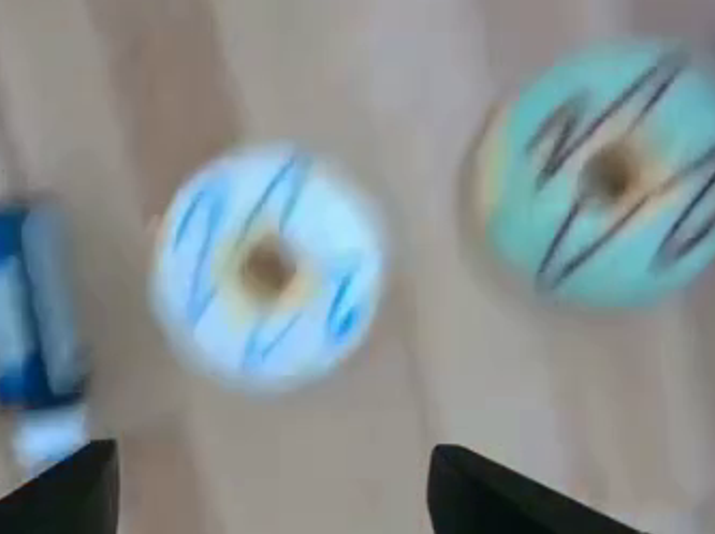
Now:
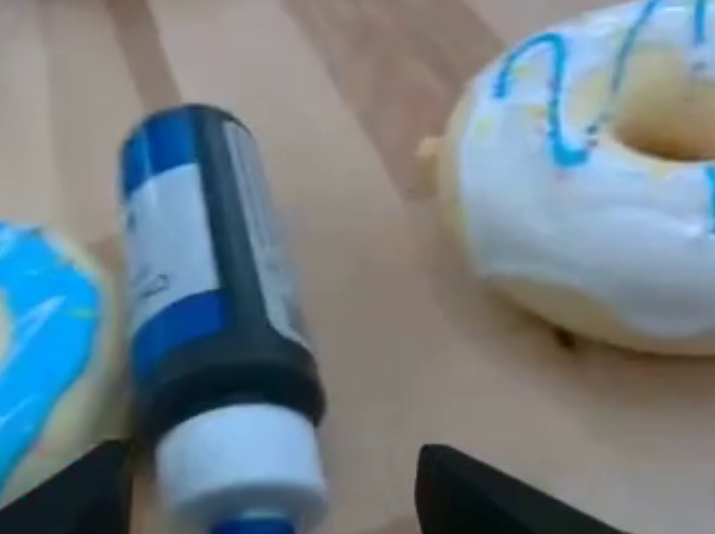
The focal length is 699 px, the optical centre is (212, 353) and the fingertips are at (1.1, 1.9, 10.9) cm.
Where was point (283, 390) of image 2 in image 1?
[67, 399]
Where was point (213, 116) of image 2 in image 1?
[24, 216]
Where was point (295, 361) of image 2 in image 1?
[72, 389]
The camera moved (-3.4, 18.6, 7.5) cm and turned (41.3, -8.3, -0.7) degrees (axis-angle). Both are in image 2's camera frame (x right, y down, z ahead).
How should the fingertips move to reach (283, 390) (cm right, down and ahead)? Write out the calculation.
Same point in image 1: (67, 399)
Lens distortion: small
Without the rotation = (67, 399) rotated by (-41.3, 8.3, 0.7) degrees = (134, 1042)
Disparity in y = 1042 - 390 = 652 px
Pixels from centre = 1042 - 353 = 689 px
Depth = (focal length * move down - pixels from centre * move ahead) / disparity = (699 * 18.6 - 689 * 7.5) / 652 = (13001.4 - 5167.5) / 652 = 7833.9 / 652 = 12.0 cm
Right of the camera = (x - centre x) * depth / focal length = (283 - 212) * 12.0 / 699 = 1.2 cm
Down from the camera = (y - centre y) * depth / focal length = (390 - 353) * 12.0 / 699 = 0.6 cm
From the fingertips = (right, down, depth) - fingertips = (1.2, 0.6, 12.0) - (1.1, 1.9, 10.9) = (0.1, -1.3, 1.1) cm
Is that point where the fingertips would close? maybe
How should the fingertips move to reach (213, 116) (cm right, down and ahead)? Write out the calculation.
Same point in image 1: (24, 216)
Lens distortion: small
Without the rotation = (24, 216) rotated by (-41.3, 8.3, 0.7) degrees = (115, 755)
Disparity in y = 755 - 116 = 639 px
Pixels from centre = 755 - 353 = 402 px
Depth = (focal length * move down - pixels from centre * move ahead) / disparity = (699 * 18.6 - 402 * 7.5) / 639 = (13001.4 - 3015) / 639 = 9986.4 / 639 = 15.6 cm
Right of the camera = (x - centre x) * depth / focal length = (213 - 212) * 15.6 / 699 = 0.0 cm
Down from the camera = (y - centre y) * depth / focal length = (116 - 353) * 15.6 / 699 = -5.3 cm
From the fingertips = (right, down, depth) - fingertips = (0.0, -5.3, 15.6) - (1.1, 1.9, 10.9) = (-1.1, -7.2, 4.7) cm
Is that point where the fingertips would close? no
